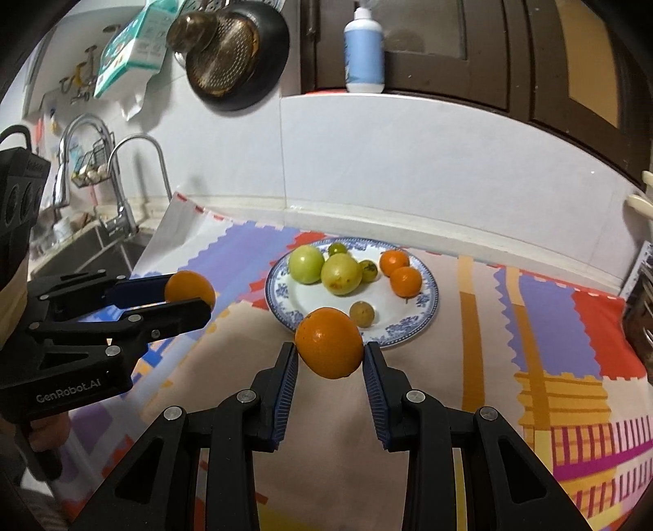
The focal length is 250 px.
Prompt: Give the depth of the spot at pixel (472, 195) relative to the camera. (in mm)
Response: 317mm

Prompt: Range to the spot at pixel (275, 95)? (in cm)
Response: 32.3cm

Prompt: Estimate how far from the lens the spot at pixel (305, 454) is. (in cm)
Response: 16.2cm

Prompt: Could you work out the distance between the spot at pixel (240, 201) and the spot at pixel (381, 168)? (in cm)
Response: 28.8cm

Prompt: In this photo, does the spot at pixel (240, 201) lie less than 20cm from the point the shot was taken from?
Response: no

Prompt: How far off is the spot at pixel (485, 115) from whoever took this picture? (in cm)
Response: 24.0cm

